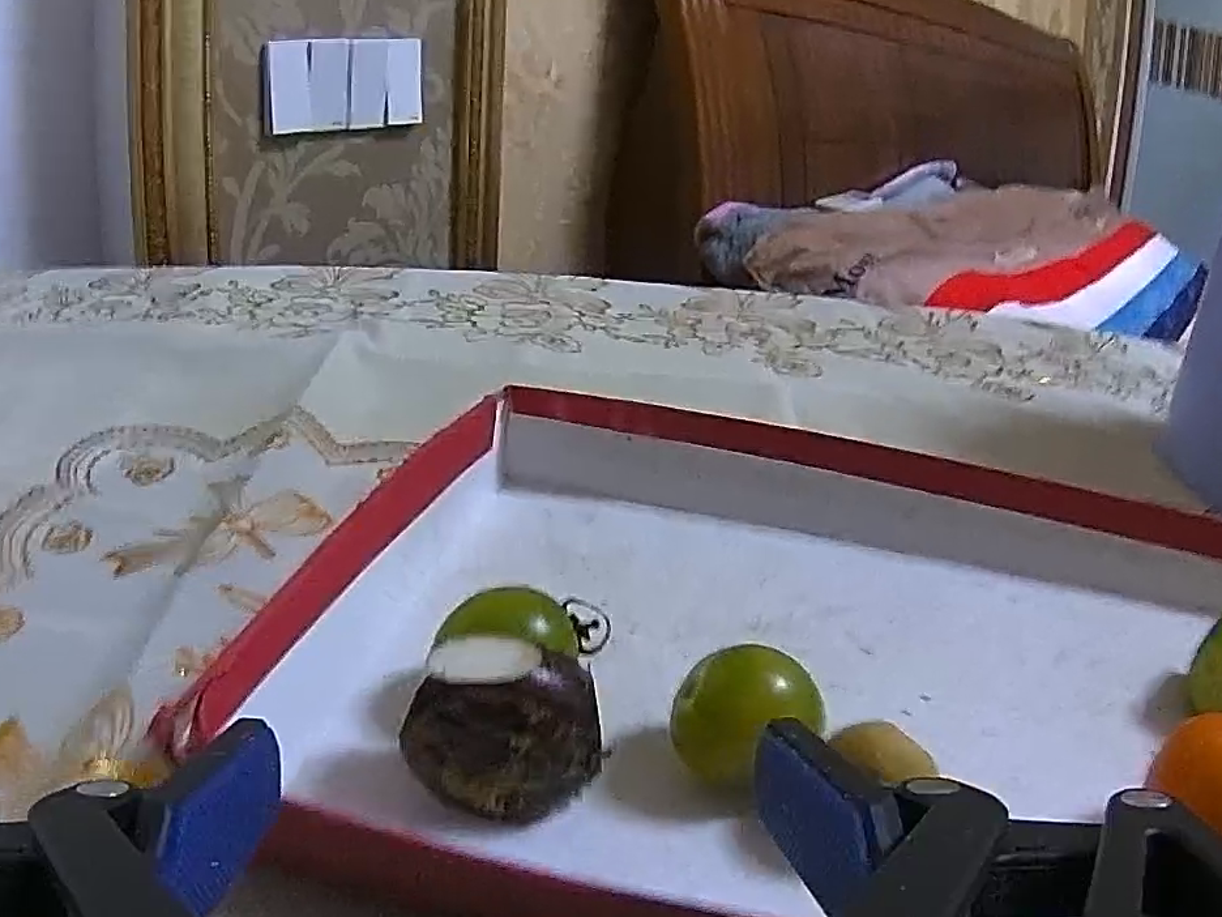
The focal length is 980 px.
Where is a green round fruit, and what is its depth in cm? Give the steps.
Location: (735, 690)
Edges: (677, 754), (803, 667)
Apparent size = √((803 − 677)² + (754 − 667)²) = 153 px
True size ≈ 3.3 cm
Depth = focal length × true size ÷ apparent size = 980 × 3.3 ÷ 153 = 21.1 cm
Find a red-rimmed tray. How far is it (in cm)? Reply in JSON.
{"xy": [1018, 619], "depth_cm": 27.7}
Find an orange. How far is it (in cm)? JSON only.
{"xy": [1221, 766], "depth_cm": 16.9}
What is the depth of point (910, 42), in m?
1.45
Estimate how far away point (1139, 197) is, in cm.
292.7
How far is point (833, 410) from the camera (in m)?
0.42
